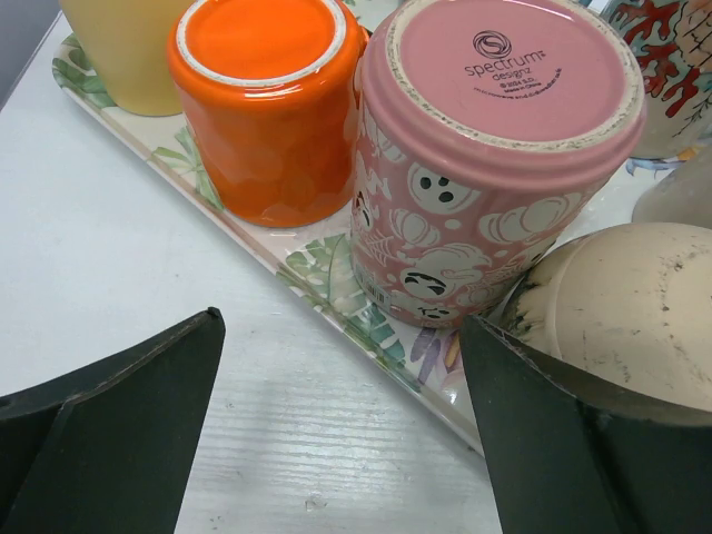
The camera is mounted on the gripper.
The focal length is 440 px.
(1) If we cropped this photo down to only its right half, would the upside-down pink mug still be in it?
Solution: yes
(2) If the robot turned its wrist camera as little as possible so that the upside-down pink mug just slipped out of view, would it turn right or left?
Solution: left
